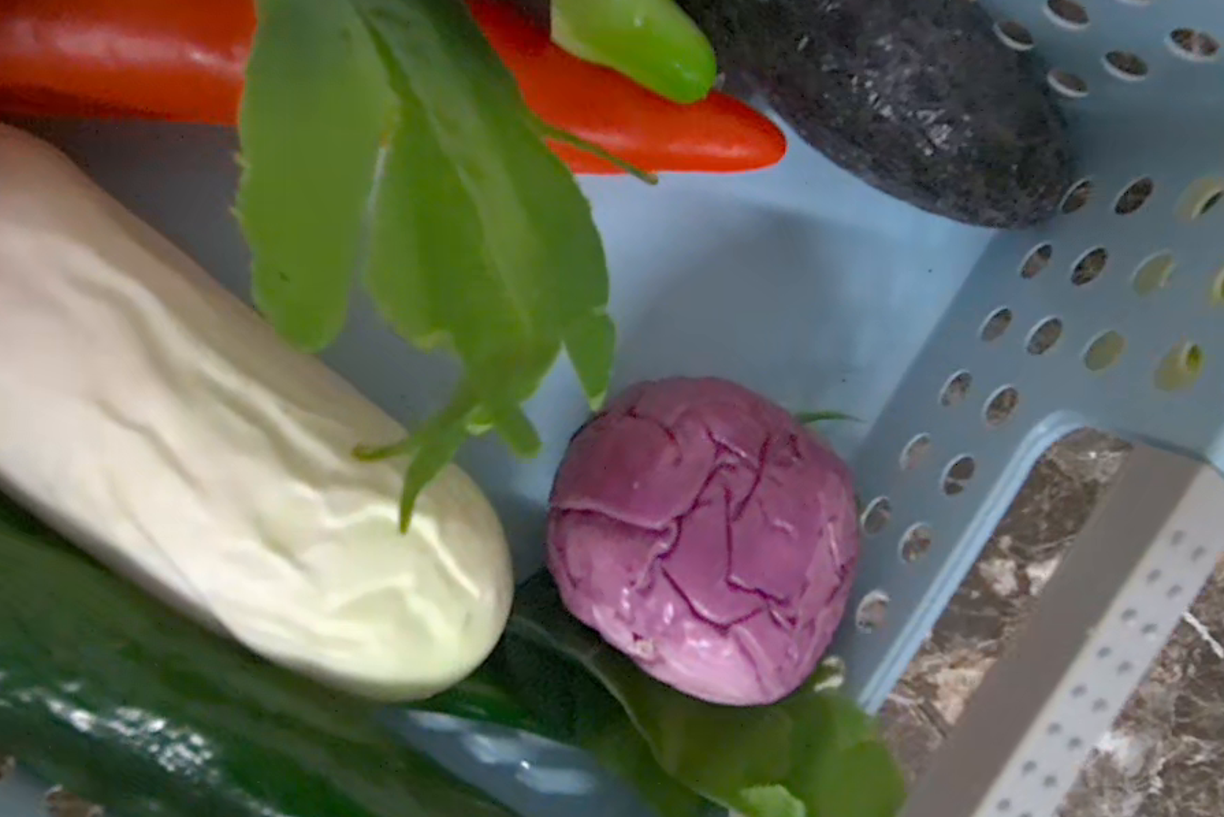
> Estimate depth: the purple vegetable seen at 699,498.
approx. 0.156 metres
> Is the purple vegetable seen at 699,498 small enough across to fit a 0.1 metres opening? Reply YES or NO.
YES
